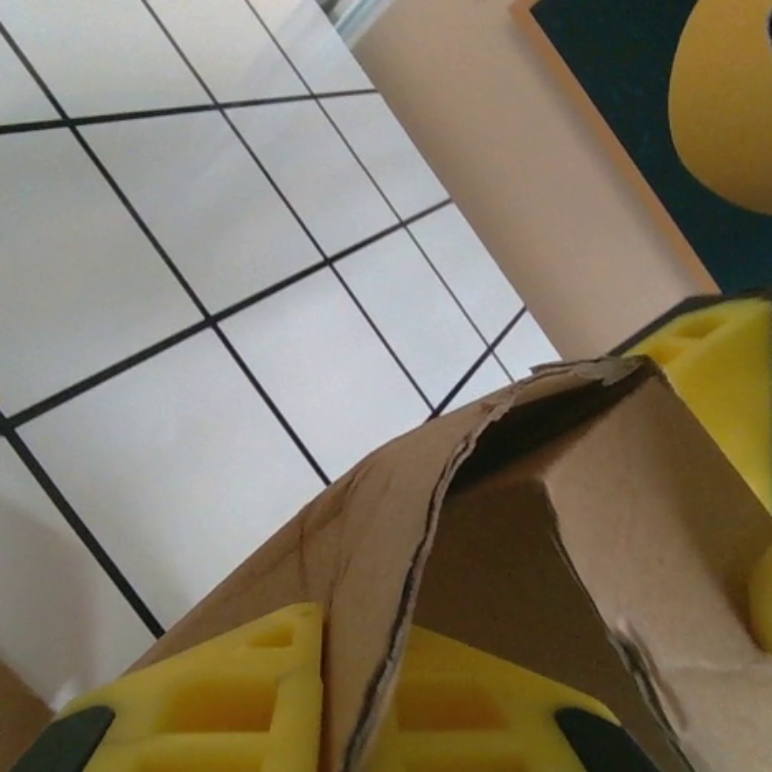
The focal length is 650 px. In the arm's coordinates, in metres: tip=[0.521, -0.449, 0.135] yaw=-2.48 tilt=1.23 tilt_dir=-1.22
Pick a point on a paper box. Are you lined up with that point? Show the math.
Paper box: at (573, 545)
Going straight down, the gripper lands at: (30, 743)
Error right in the picture ≈ 0.009 m
Error up in the picture ≈ 0.005 m
Picture right, in the arm's axes = (cos(yaw), sin(yaw)) = (cos(-2.48), sin(-2.48)) = (-0.789, -0.614)
Picture up, in the arm's axes = (-sin(yaw), cos(yaw)) = (0.614, -0.789)
Move = error right × picture right + error up × picture up = 0.009 × (-0.789, -0.614) + 0.005 × (0.614, -0.789) = (-0.004, -0.009) m
Target = tip + move = (0.521, -0.449) + (-0.004, -0.009) = (0.517, -0.458) m
Length of the move = √((-0.004)² + (-0.009)²) = 0.010 m
Lined up (within 0.02 m)? 0.010 < 0.02, so yes
